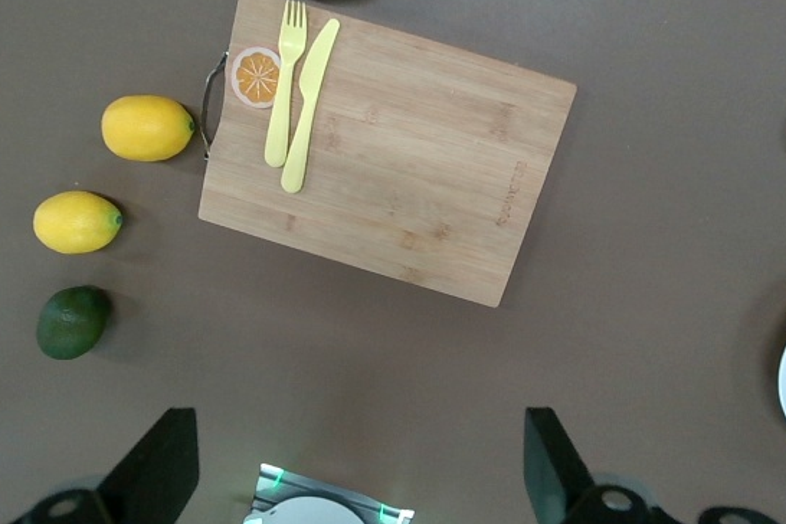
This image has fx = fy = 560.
What offset, measured in the gripper's frame, separates the fingertips from the orange seen at (x=256, y=65)? Tell me briefly. Answer: Go 4.9 in left, 6.6 in up and 15.2 in forward.
how far is the hand from the cutting board seen at (x=436, y=137) at the finger tips
Tell me briefly. Answer: Something like 15.9 in.
